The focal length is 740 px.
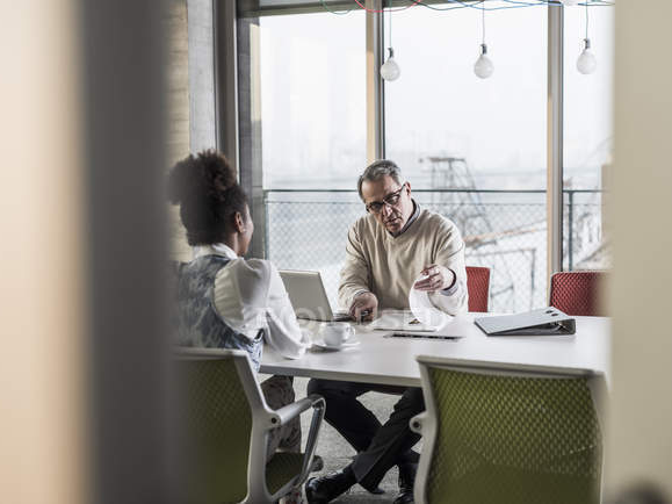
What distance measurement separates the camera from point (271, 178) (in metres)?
5.42

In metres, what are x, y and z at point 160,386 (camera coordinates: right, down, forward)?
(-0.06, 0.05, 0.25)

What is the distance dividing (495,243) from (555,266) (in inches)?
16.8

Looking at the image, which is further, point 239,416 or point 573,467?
point 239,416

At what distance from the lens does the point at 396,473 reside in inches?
117

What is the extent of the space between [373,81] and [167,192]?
16.3ft

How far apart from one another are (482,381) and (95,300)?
144 cm

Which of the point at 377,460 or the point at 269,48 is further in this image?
the point at 269,48

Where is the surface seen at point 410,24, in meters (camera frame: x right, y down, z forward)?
(0.49, -1.51, 4.90)

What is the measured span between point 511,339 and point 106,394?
2.29m

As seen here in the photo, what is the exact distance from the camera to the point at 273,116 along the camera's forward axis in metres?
5.39

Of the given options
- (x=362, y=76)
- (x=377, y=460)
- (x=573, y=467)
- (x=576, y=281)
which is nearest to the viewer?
(x=573, y=467)

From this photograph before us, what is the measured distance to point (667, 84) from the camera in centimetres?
23

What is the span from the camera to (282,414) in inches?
76.1

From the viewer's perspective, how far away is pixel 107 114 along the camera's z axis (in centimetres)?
24

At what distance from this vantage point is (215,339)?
205 centimetres

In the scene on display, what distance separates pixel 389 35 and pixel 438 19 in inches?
14.9

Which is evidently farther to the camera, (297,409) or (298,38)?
(298,38)

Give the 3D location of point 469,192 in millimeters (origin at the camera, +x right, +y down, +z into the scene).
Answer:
(874, -391, 4814)

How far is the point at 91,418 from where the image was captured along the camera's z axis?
0.84ft

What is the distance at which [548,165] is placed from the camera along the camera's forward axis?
4.64 meters

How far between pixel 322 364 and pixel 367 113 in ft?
10.6

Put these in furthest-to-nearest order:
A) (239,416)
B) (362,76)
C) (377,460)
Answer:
(362,76)
(377,460)
(239,416)
